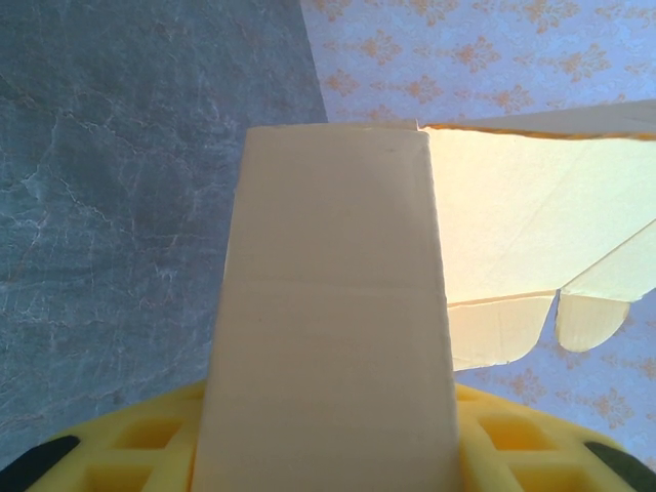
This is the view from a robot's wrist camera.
Between the point at (47, 150) and the point at (232, 67), the nearer to the camera turns out to be the point at (47, 150).
Between the point at (195, 194) and the point at (563, 425), the lens is nearest to the point at (563, 425).
From the lens, the point at (352, 223) is about 7.3 cm away.
The camera sees the point at (91, 382) at a depth of 27.4 cm.
The depth at the point at (494, 142) is 9.6 cm.
